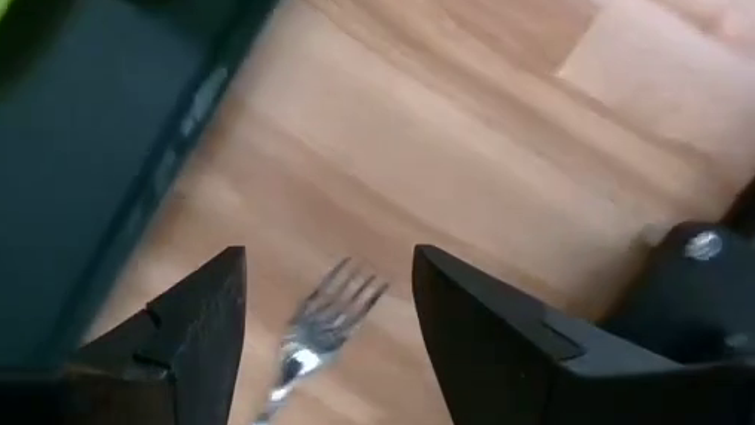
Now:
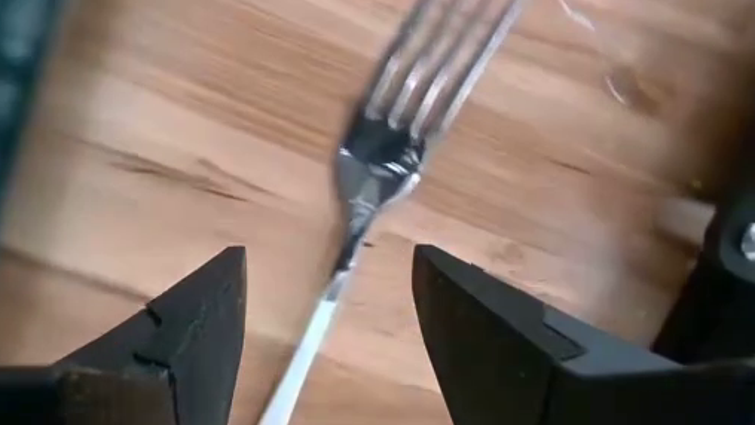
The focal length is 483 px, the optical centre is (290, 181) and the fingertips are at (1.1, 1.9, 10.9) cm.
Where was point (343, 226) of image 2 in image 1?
[280, 376]
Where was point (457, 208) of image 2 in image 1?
[352, 386]
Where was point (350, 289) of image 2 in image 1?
[279, 415]
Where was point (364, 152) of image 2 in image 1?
[302, 332]
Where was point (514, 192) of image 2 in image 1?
[392, 385]
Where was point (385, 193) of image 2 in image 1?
[310, 362]
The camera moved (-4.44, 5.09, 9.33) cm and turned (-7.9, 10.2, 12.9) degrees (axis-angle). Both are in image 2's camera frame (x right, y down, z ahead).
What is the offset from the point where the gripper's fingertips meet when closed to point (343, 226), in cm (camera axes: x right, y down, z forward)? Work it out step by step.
Same point in image 1: (280, 376)
Lens distortion: small
Without the rotation = (280, 376) rotated by (7.9, -10.2, -12.9) degrees = (231, 311)
Parallax in x = 231 - 343 = -112 px
Pixels from centre = 231 - 290 = -59 px
Depth = (focal length * move right - pixels from centre * move ahead) / parallax = (483 * (-4.44) - (-59) * 9.33) / (-112) = (-2144.52 - (-550.47)) / (-112) = -1594.05 / (-112) = 14.2 cm
Right of the camera = (x - centre x) * depth / focal length = (343 - 290) * 14.2 / 483 = 1.6 cm
Down from the camera = (y - centre y) * depth / focal length = (226 - 181) * 14.2 / 483 = 1.3 cm
From the fingertips = (right, down, depth) - fingertips = (1.6, 1.3, 14.2) - (1.1, 1.9, 10.9) = (0.5, -0.6, 3.3) cm
Between the fingers? no
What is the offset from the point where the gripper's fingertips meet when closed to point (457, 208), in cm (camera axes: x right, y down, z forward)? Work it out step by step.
Same point in image 1: (352, 386)
Lens distortion: small
Without the rotation = (352, 386) rotated by (7.9, -10.2, -12.9) degrees = (300, 301)
Parallax in x = 300 - 457 = -157 px
Pixels from centre = 300 - 290 = 10 px
Depth = (focal length * move right - pixels from centre * move ahead) / parallax = (483 * (-4.44) - 10 * 9.33) / (-157) = (-2144.52 - 93.3) / (-157) = -2237.82 / (-157) = 14.3 cm
Right of the camera = (x - centre x) * depth / focal length = (457 - 290) * 14.3 / 483 = 4.9 cm
Down from the camera = (y - centre y) * depth / focal length = (208 - 181) * 14.3 / 483 = 0.8 cm
From the fingertips = (right, down, depth) - fingertips = (4.9, 0.8, 14.3) - (1.1, 1.9, 10.9) = (3.8, -1.1, 3.4) cm
Between the fingers? no
